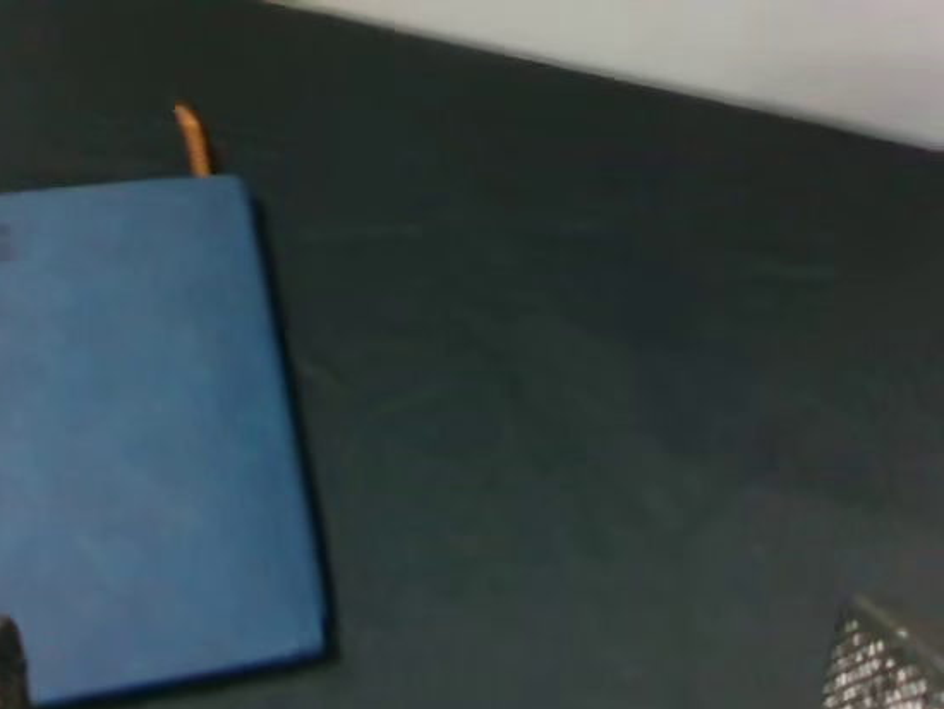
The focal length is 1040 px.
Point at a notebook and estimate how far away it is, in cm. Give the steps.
Location: (88, 431)
Edges: (60, 188), (118, 699)
Apparent size = sqrt((118 - 60)^2 + (699 - 188)^2) = 514 px
Physical size ≈ 21.9 cm
Depth = focal length * physical size / apparent size = 1040 * 21.9 / 514 = 44.3 cm
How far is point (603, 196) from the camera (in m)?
0.518
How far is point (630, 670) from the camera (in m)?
0.431
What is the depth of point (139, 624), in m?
0.393
